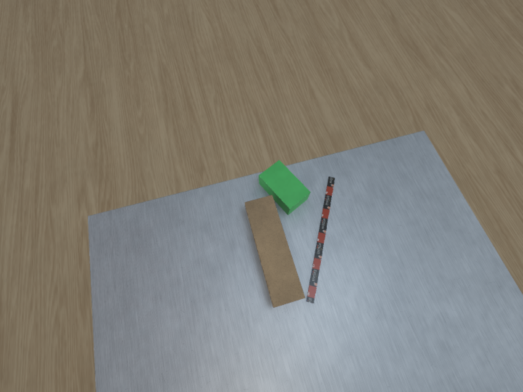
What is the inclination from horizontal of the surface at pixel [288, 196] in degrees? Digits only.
0
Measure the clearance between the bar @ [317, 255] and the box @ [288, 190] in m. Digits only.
0.036
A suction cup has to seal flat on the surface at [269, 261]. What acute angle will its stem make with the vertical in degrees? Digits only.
0
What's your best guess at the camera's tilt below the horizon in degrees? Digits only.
69
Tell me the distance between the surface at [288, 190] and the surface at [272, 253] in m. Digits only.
0.132
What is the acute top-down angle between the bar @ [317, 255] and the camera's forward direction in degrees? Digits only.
15
